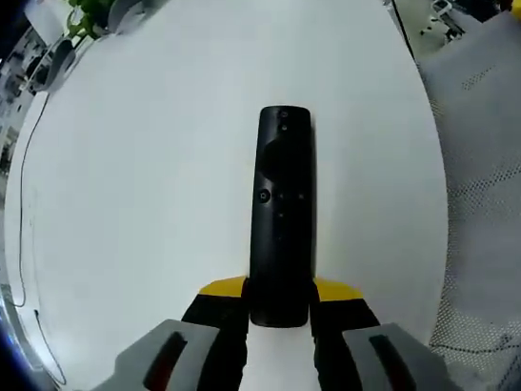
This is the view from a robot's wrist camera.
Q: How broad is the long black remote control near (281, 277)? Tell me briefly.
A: I'd estimate 0.036 metres.
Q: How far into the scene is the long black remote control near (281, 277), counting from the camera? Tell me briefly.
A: 0.103 metres.
